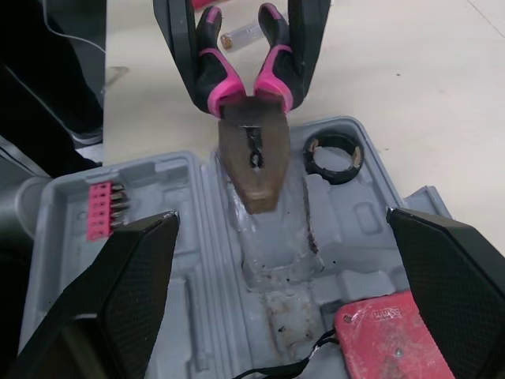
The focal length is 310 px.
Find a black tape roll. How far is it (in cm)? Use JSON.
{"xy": [327, 138], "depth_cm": 24.4}
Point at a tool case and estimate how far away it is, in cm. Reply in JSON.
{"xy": [230, 323], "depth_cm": 18.2}
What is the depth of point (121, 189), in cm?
23.5
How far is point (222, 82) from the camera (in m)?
0.135
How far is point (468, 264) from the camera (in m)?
0.065
